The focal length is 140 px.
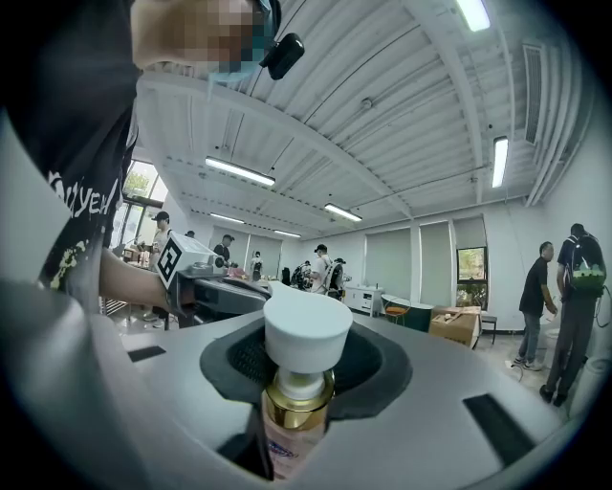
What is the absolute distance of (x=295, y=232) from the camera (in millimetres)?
6140

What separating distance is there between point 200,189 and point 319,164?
3.724m

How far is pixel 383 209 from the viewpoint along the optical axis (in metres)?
3.851

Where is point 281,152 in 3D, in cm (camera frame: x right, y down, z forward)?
(-43.9, -155.2, 225.2)

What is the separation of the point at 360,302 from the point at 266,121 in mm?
4859

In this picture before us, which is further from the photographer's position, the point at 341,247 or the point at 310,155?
the point at 341,247

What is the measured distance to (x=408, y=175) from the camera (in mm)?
2299

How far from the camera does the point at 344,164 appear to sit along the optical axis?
2.105 m

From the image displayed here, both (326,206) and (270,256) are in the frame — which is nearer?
(326,206)

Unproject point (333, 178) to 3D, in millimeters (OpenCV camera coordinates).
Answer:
(545, -1325, 2835)

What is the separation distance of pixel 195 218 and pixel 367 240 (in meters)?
7.209

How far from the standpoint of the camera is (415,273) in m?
3.355

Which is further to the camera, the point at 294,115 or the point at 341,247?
the point at 341,247

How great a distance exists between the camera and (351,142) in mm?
1860

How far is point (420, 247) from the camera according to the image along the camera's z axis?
134.11 inches

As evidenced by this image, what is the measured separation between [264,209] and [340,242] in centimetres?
321.7

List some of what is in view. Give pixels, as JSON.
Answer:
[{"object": "bottle", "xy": [307, 329]}]

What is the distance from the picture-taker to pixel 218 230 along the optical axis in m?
5.810
